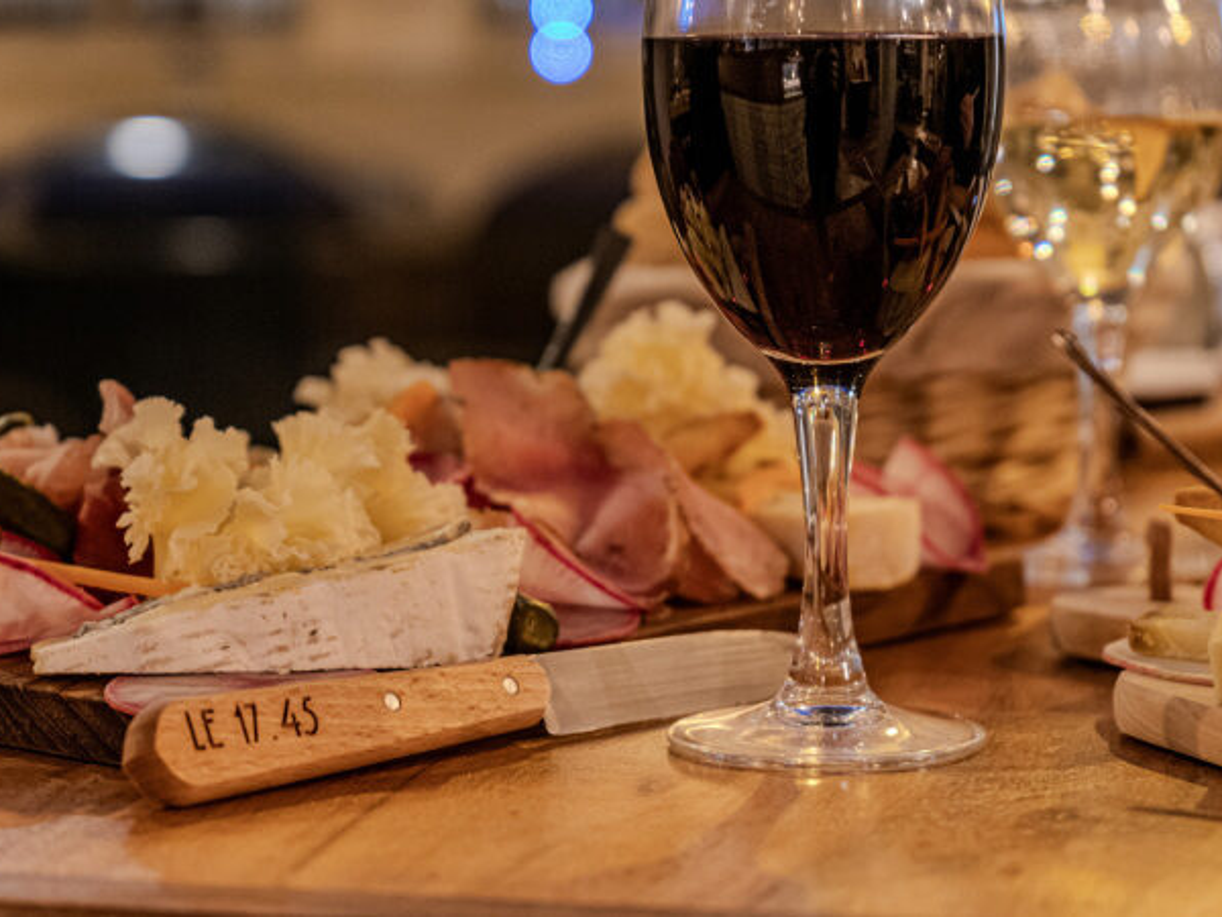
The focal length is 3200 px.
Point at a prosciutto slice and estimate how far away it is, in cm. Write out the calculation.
Position in the image: (605, 492)
Endpoints: (451, 386), (772, 594)
Apparent size = √((772 - 451)² + (594 - 386)²) = 382 px
Physical size ≈ 10.5 cm
Depth = focal length × physical size / apparent size = 3200 × 10.5 / 382 = 88.0 cm
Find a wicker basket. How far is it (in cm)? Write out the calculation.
Position in the image: (931, 382)
Endpoints: (557, 276), (1074, 426)
Apparent size = √((1074 - 557)² + (426 - 276)²) = 538 px
Physical size ≈ 18.0 cm
Depth = focal length × physical size / apparent size = 3200 × 18.0 / 538 = 107.1 cm
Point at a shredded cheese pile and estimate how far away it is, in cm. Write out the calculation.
Position in the image: (265, 492)
Endpoints: (94, 463), (461, 496)
Apparent size = √((461 - 94)² + (496 - 463)²) = 368 px
Physical size ≈ 8.8 cm
Depth = focal length × physical size / apparent size = 3200 × 8.8 / 368 = 76.5 cm
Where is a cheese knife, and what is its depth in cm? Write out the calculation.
Position in the image: (438, 710)
Endpoints: (121, 759), (793, 649)
Apparent size = √((793 - 121)² + (759 - 649)²) = 681 px
Physical size ≈ 15.5 cm
Depth = focal length × physical size / apparent size = 3200 × 15.5 / 681 = 72.8 cm
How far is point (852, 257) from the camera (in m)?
0.740
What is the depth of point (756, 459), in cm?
92.7
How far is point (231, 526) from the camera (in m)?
0.762
